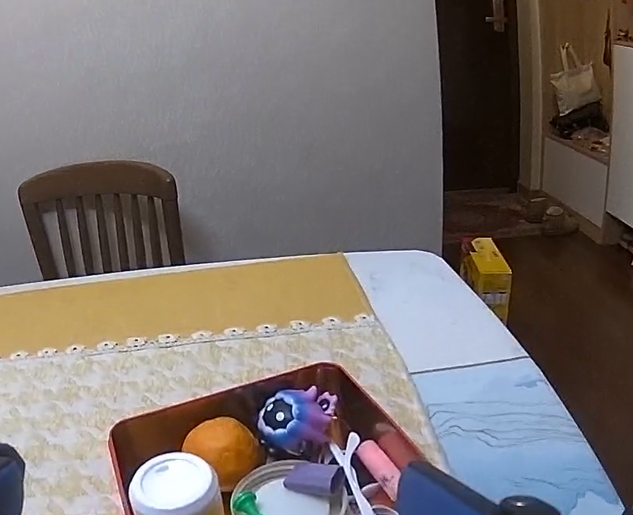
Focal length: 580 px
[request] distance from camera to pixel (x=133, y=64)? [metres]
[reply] Seen from the camera, pixel (x=133, y=64) lies at a depth of 1.265 m.
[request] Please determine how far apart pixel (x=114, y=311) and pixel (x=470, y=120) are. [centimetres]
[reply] The distance from pixel (x=114, y=311) to pixel (x=470, y=120) is 277.6 cm.
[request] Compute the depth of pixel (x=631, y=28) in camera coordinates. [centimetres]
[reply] The estimated depth of pixel (x=631, y=28) from the camera is 219.6 cm.
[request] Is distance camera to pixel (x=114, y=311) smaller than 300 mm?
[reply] No.
